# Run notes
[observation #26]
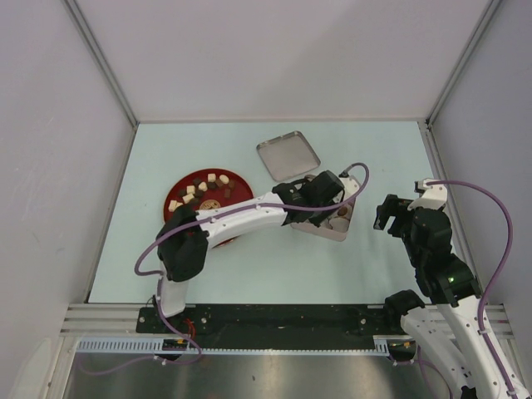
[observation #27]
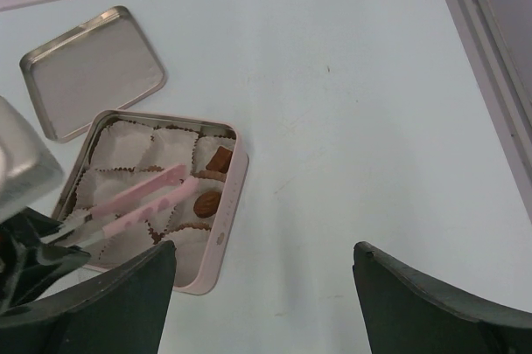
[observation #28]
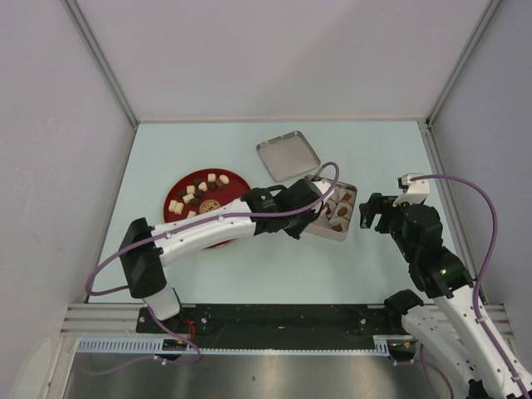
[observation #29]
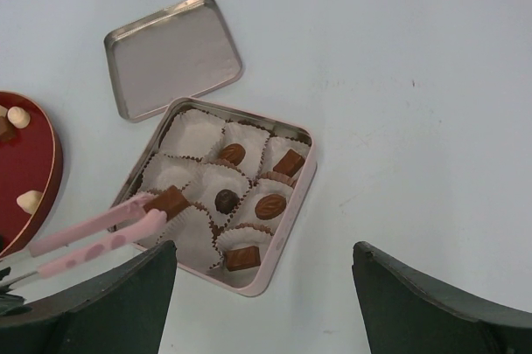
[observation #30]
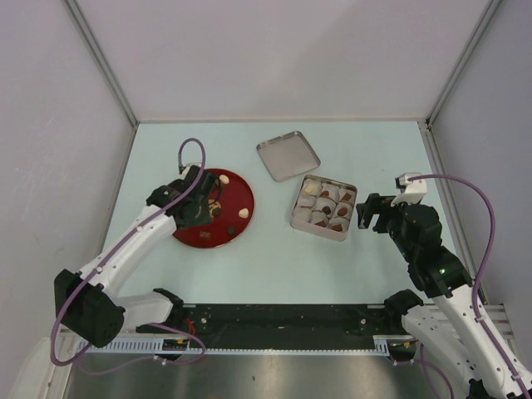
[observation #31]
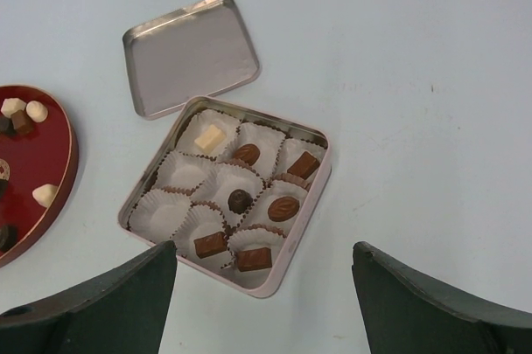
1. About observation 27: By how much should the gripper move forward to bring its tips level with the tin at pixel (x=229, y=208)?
14.9 cm.
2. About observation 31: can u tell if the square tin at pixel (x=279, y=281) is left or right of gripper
Right.
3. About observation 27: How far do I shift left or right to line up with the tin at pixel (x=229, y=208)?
Left 3.8 cm.
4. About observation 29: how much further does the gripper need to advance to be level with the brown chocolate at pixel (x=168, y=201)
11.1 cm.
